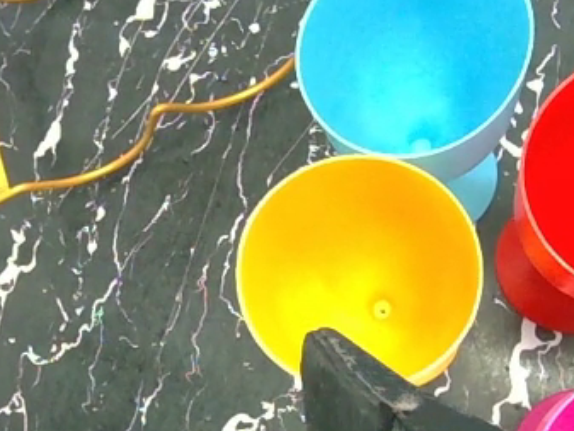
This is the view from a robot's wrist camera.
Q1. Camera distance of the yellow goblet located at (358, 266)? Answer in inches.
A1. Its depth is about 13.1 in.

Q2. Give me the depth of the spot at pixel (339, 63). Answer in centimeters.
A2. 31.7 cm or so.

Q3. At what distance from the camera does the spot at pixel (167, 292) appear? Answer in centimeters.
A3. It's 44.7 cm away.

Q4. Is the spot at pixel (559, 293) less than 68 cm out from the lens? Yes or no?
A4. Yes.

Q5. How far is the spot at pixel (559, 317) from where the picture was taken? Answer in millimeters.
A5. It's about 387 mm away.

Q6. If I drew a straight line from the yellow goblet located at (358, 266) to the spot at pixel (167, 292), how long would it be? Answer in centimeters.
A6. The distance is about 15.7 cm.

